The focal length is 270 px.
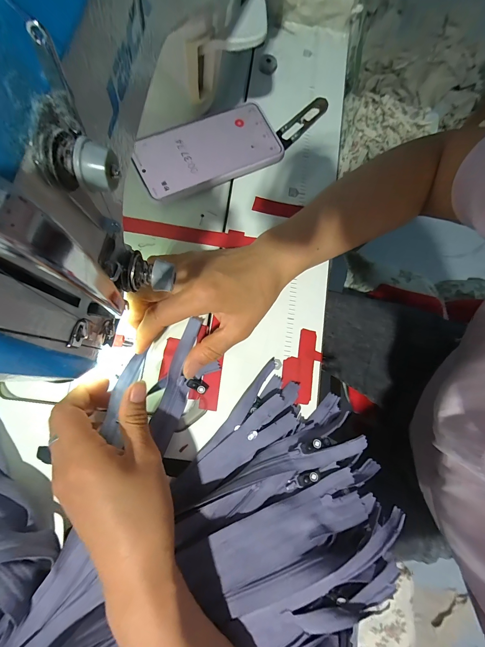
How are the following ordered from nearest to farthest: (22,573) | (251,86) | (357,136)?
(22,573)
(251,86)
(357,136)

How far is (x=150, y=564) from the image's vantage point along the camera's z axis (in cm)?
17.0

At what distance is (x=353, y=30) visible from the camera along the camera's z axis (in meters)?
0.35

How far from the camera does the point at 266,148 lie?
0.993 feet

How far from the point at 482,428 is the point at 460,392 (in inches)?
1.47

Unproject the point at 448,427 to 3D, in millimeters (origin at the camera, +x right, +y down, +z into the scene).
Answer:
(189, 96, 251)

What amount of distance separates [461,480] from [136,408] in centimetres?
29.4

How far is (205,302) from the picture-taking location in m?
0.21

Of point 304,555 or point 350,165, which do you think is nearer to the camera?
point 304,555

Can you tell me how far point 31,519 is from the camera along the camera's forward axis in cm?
21.9

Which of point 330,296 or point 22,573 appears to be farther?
point 330,296

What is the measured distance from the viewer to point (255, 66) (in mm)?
322

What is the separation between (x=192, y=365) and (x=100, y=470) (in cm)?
9.7

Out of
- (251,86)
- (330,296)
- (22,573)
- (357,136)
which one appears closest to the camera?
(22,573)

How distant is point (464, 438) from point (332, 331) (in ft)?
0.80

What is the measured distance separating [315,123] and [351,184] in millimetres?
102

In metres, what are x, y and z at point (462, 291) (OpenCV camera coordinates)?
(0.470, -0.069, 0.583)

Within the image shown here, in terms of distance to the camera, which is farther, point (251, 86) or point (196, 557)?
point (251, 86)

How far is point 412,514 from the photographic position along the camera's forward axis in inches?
16.12

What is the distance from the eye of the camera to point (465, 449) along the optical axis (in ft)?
0.73

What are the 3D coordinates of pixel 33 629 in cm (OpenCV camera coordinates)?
(-15.5, 22.8, 20.3)

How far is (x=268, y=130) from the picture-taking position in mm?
305
